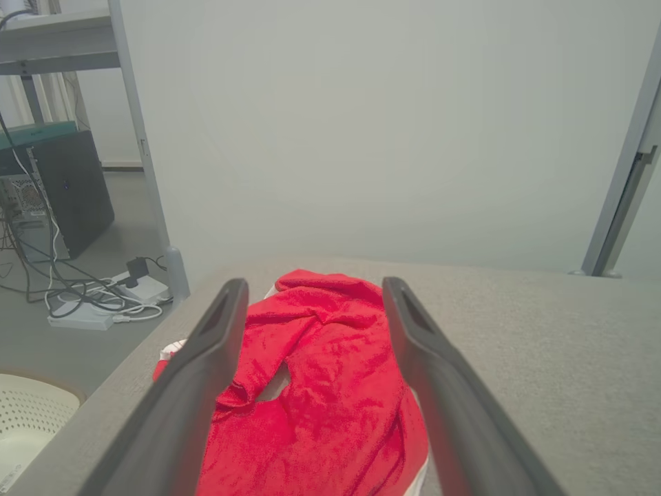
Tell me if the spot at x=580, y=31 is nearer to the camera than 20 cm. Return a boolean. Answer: False
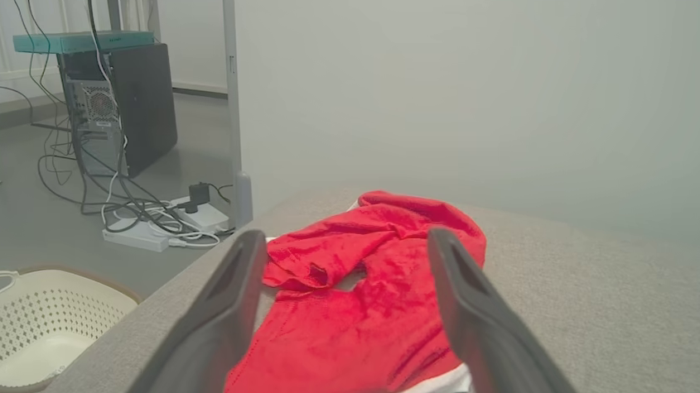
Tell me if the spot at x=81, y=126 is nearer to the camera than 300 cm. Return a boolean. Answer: True
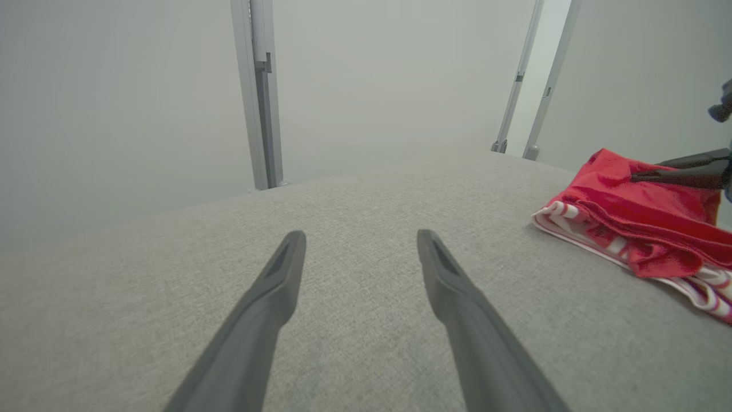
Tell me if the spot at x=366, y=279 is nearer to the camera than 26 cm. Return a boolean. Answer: True
